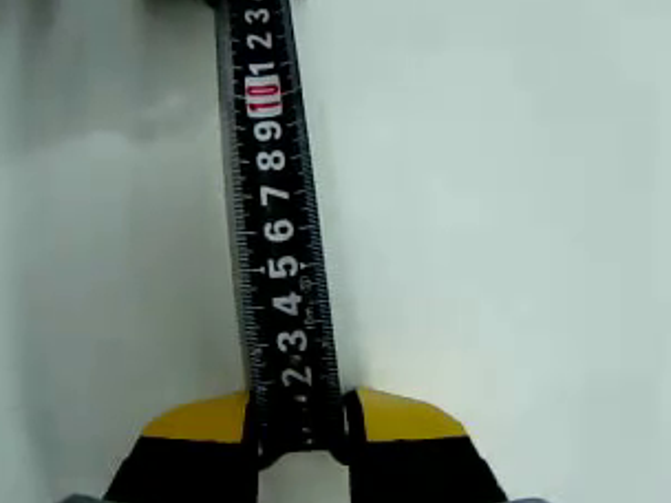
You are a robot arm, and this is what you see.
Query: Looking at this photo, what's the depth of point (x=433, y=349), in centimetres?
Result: 13.5 centimetres or so.
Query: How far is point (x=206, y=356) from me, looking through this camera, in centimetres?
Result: Depth: 13.4 centimetres.
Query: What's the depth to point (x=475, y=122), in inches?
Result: Looks like 5.6 inches.
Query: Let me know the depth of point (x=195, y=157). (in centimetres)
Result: 13.9 centimetres or so.
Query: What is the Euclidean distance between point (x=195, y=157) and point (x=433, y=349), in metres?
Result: My estimate is 0.093 metres.
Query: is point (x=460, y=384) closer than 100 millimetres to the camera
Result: no
